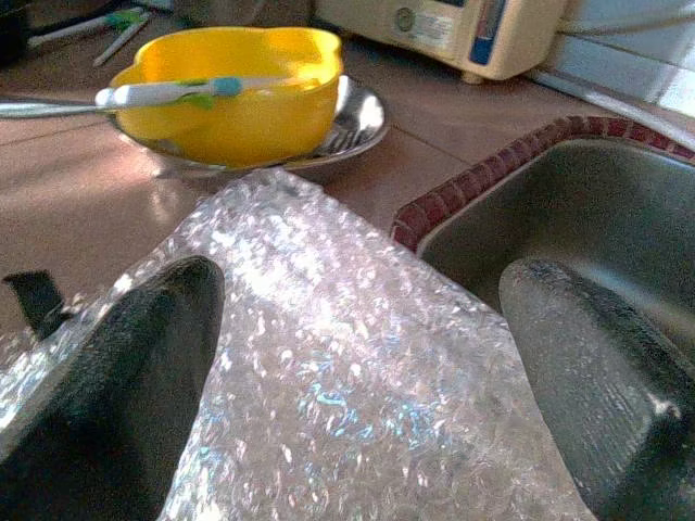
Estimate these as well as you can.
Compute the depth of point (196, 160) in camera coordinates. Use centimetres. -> 21.3 centimetres.
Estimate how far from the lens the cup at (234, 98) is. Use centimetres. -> Maybe 19.3 centimetres.
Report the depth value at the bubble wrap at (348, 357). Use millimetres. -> Estimated at 126 millimetres.
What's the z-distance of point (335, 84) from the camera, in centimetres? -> Point (335, 84) sits about 22.9 centimetres away.
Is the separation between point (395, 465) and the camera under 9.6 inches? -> Yes.
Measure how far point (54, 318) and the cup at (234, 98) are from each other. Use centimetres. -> That's roughly 11.5 centimetres.
